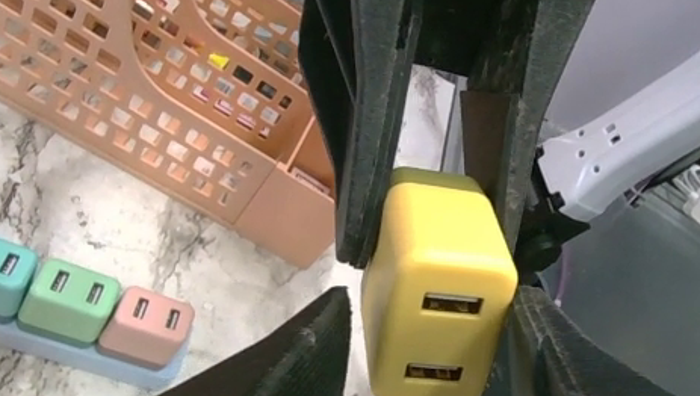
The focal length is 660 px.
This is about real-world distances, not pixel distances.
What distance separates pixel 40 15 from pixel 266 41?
0.645ft

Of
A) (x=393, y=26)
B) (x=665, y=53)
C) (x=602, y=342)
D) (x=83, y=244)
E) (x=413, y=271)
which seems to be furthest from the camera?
(x=665, y=53)

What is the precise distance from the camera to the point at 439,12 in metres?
0.193

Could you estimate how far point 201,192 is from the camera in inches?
20.18

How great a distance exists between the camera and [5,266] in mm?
365

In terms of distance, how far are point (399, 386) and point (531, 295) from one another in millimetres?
36

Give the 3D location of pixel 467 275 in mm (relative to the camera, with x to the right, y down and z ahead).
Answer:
(24, 16, 129)

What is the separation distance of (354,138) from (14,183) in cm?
38.5

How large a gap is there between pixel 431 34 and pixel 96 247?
0.345 metres

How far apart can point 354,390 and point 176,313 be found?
0.171m

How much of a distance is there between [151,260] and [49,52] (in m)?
0.151

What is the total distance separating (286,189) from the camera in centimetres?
48.0

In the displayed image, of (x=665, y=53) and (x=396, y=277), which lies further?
(x=665, y=53)

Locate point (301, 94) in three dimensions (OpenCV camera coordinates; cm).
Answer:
(-3.5, -8.0, 52.5)

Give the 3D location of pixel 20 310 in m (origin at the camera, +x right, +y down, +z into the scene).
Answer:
(-0.173, 0.061, 0.381)

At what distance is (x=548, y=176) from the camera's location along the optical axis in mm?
517

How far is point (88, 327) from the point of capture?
0.382 meters

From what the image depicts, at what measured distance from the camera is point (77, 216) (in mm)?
479

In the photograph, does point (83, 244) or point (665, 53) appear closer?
point (83, 244)

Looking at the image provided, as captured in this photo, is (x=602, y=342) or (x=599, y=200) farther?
(x=602, y=342)

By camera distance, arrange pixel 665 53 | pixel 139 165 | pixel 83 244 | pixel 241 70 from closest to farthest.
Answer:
pixel 83 244
pixel 139 165
pixel 241 70
pixel 665 53

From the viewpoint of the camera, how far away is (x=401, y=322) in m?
0.133

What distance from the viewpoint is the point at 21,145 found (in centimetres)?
48.9
